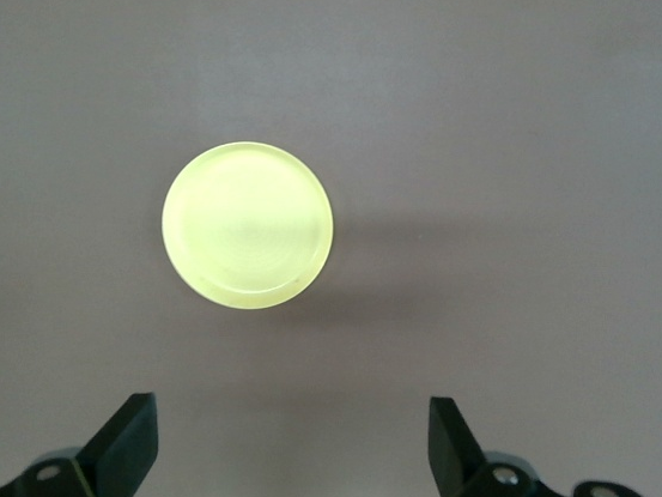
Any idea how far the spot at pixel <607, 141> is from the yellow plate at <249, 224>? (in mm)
I'd say 411mm.

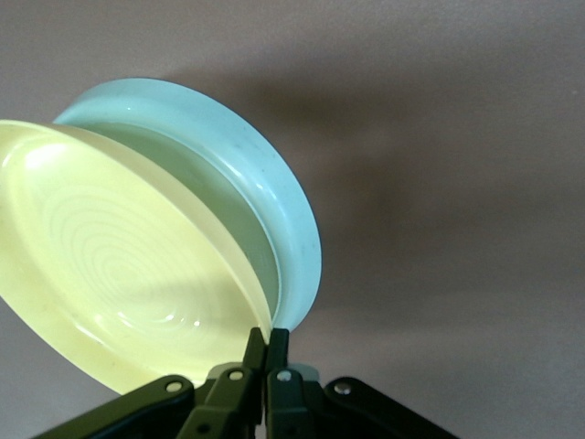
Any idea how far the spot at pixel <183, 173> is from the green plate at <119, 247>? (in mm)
I'd say 56mm.

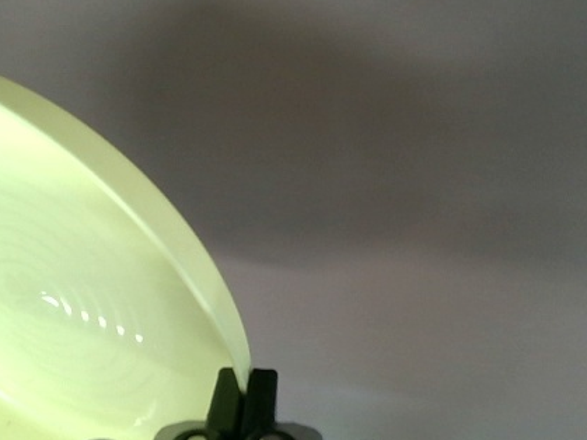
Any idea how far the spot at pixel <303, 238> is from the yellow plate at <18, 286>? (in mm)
I'd say 227mm.

